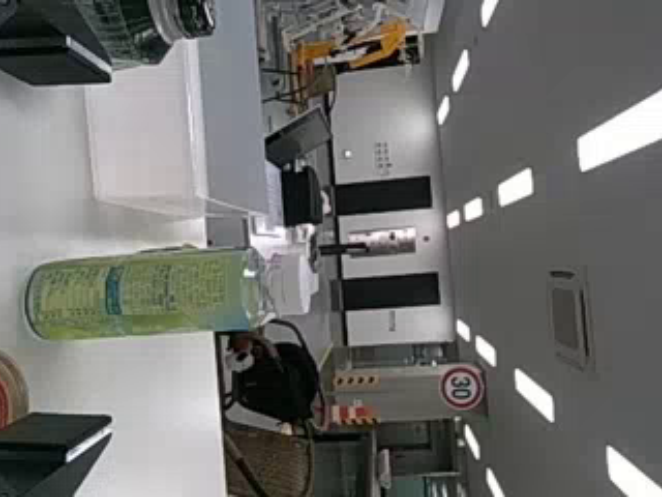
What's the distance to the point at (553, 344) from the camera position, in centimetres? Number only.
406
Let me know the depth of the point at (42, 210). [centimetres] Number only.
31
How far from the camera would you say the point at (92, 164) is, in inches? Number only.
15
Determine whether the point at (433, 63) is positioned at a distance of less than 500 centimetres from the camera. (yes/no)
No.
